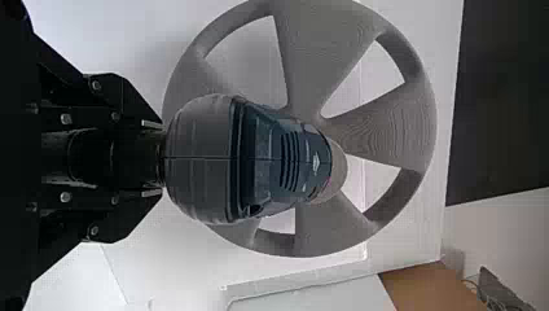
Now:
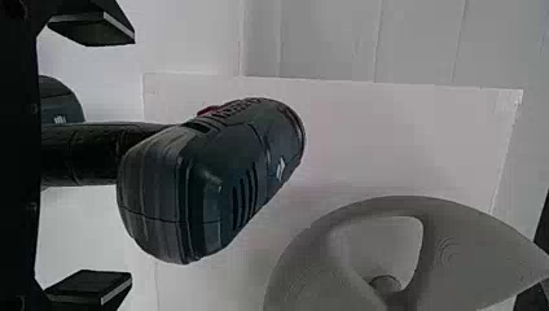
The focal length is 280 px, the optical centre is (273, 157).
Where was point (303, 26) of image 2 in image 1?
out of view
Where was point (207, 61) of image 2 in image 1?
out of view
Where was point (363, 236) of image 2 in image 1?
[253, 78]
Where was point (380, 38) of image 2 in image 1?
out of view
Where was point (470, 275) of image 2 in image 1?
[320, 48]
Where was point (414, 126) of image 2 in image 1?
out of view
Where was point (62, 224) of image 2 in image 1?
out of view
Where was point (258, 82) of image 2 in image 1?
out of view
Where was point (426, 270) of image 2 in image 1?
[285, 57]
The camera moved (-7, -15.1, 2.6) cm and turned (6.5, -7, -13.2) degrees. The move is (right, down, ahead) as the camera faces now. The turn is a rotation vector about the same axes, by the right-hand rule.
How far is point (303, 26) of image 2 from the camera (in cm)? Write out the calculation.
Match in image 1: out of view, so can't triangulate
Depth ≈ 81.9 cm
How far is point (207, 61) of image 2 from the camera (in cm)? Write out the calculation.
Match in image 1: out of view, so can't triangulate
Depth ≈ 53.3 cm
